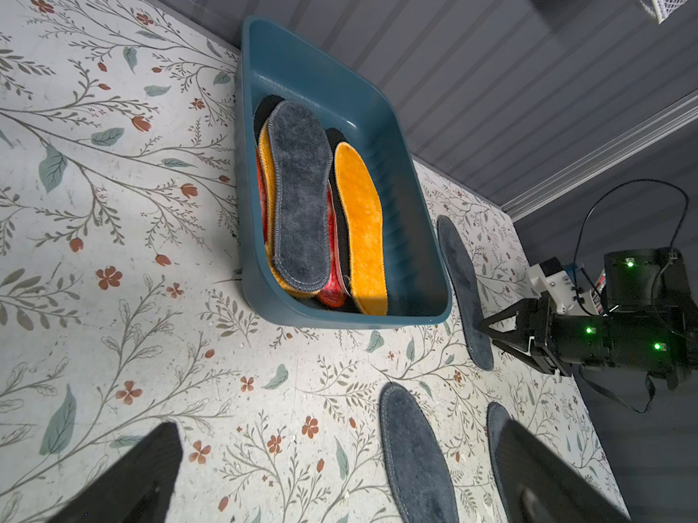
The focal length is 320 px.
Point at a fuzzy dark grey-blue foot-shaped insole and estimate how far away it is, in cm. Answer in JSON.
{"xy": [300, 150], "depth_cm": 35.8}
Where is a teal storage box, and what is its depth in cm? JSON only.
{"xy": [285, 66], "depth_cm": 43.2}
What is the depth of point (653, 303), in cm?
33.5
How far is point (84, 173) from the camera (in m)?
0.254
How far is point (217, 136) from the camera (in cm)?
35.3
